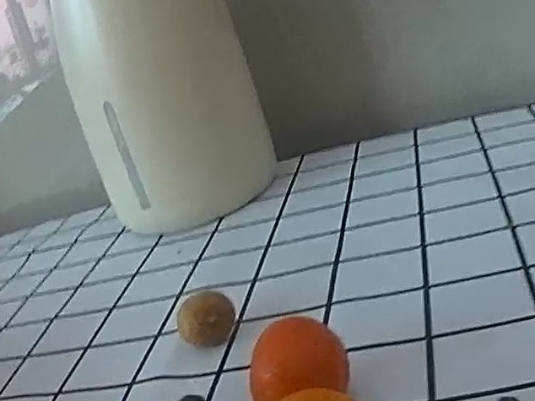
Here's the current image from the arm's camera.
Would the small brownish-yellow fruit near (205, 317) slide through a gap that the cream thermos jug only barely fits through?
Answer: yes
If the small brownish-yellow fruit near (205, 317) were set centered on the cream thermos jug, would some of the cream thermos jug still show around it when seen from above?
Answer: yes
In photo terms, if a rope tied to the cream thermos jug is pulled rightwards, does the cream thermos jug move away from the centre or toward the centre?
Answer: toward the centre
